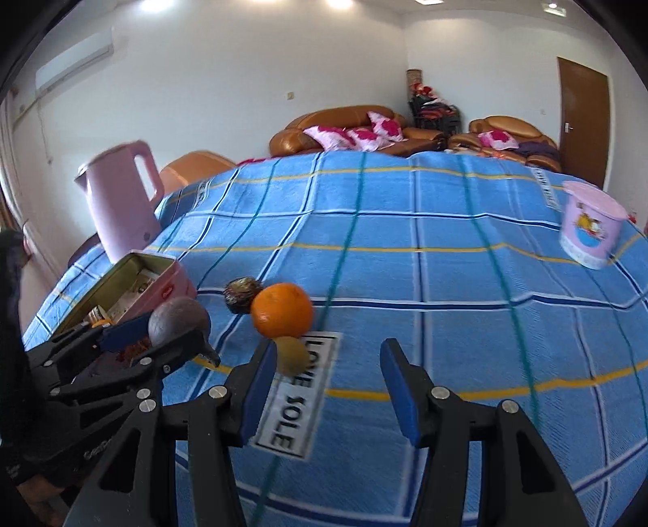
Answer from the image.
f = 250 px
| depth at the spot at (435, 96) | 284.2 cm |
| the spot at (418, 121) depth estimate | 305.0 cm |
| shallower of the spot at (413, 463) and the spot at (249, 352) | the spot at (413, 463) |
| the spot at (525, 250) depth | 21.3 cm |
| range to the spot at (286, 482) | 10.3 cm |
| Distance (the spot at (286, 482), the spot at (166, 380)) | 12.7 cm |
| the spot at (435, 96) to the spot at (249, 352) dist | 433.1 cm |
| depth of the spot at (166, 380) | 16.0 cm |
